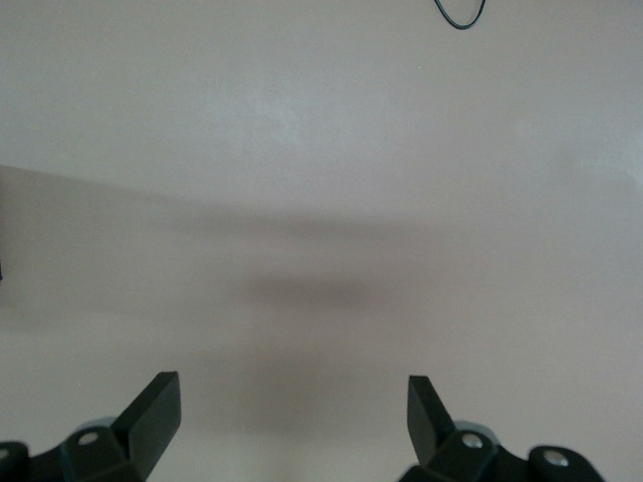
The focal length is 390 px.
Prompt: What depth does the camera see the spot at pixel column 31, row 389 at?
[A] 261 mm
[B] 546 mm
Response: [B]

Prompt: Which is closest to the camera between the spot at pixel column 206, row 384 and the spot at pixel column 151, row 400?
[A] the spot at pixel column 206, row 384
[B] the spot at pixel column 151, row 400
Response: [B]

Prompt: Give the 3D distance separating the spot at pixel column 580, row 102 and the spot at pixel column 151, row 400.
[A] 961 mm
[B] 388 mm
[C] 611 mm
Response: [C]

Prompt: What distance separates the spot at pixel column 580, row 102 from the camera?
[A] 519 mm
[B] 238 mm
[C] 1129 mm
[D] 110 mm
Response: [A]

